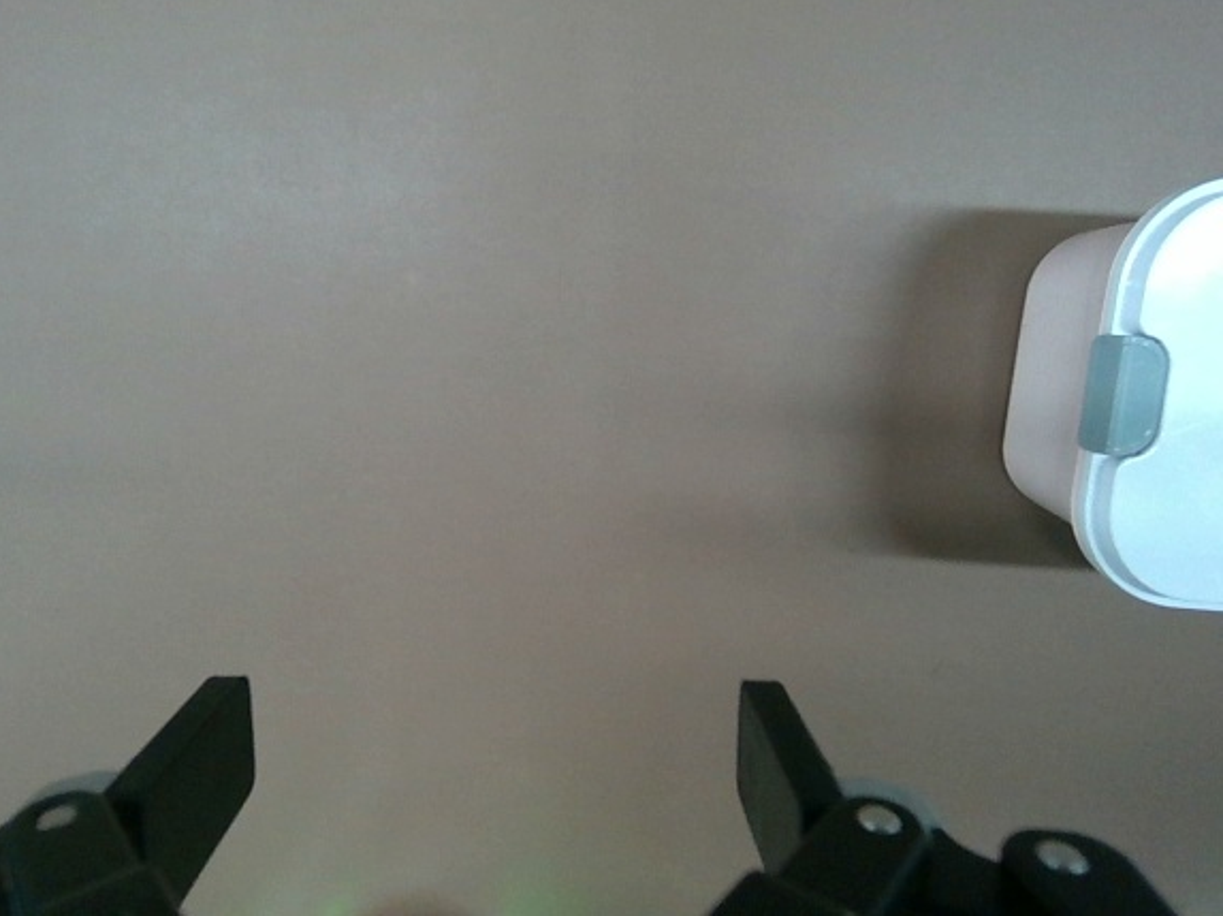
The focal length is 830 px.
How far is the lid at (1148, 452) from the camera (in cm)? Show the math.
Real size ≈ 21.6 cm
Endpoints: (1148, 214), (1148, 598)
Size in the image = 598 - 214 = 384 px
Distance = focal length * real size / size in the image = 830 * 21.6 / 384 = 46.7 cm
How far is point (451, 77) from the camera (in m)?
0.57
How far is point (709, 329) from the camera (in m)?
0.59
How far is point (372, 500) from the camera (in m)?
0.62
